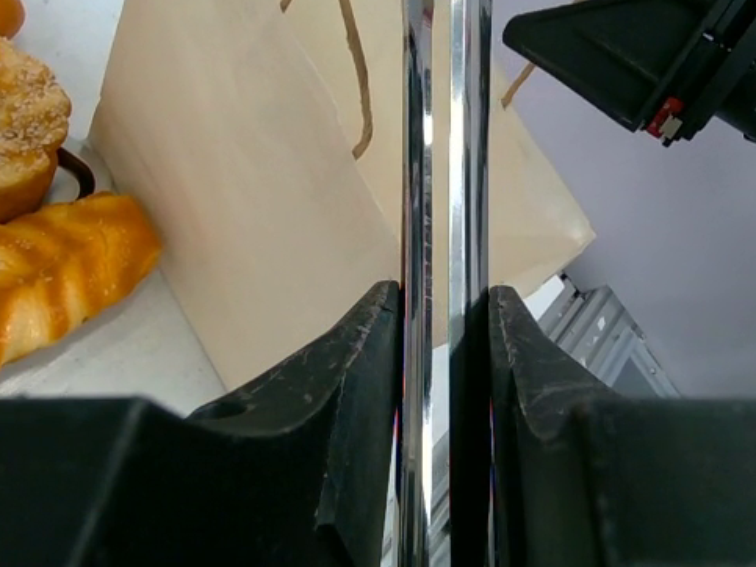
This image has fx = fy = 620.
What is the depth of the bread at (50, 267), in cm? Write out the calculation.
True size ~ 8.4 cm
Opposite edges: (24, 216), (79, 325)
Size in the image = sqrt((79 - 24)**2 + (325 - 216)**2) = 122 px
Depth = focal length * true size / size in the image = 620 * 8.4 / 122 = 42.7 cm
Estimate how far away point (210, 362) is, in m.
0.488
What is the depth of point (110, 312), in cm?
45.7
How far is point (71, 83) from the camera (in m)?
0.498
